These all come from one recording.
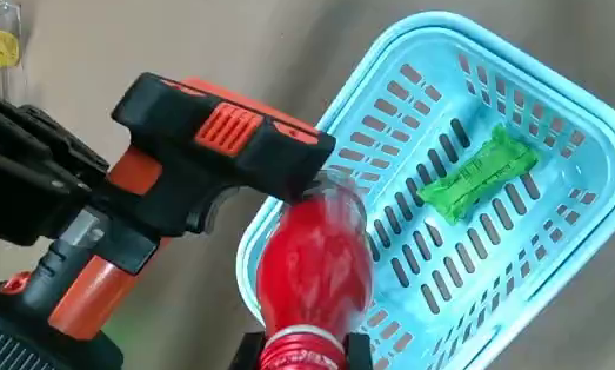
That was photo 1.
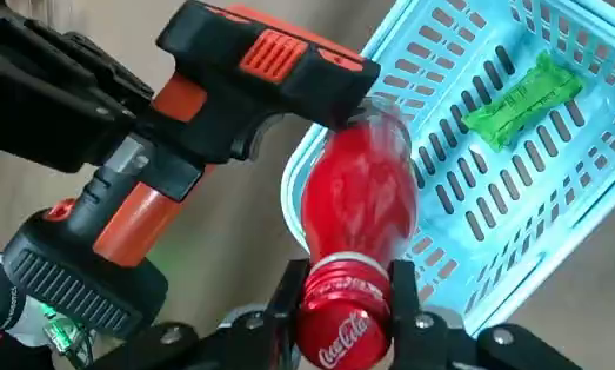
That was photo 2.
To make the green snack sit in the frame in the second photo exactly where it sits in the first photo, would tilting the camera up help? yes
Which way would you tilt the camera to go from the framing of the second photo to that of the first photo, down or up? up
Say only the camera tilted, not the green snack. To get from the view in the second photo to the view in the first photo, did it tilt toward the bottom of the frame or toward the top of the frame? toward the top of the frame
